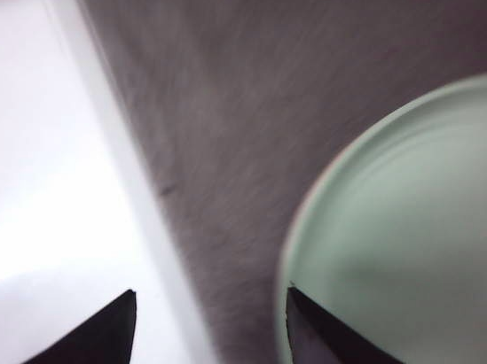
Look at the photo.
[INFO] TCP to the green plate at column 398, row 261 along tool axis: 8.4 centimetres.
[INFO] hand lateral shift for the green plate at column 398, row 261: Right: 9.9 centimetres.
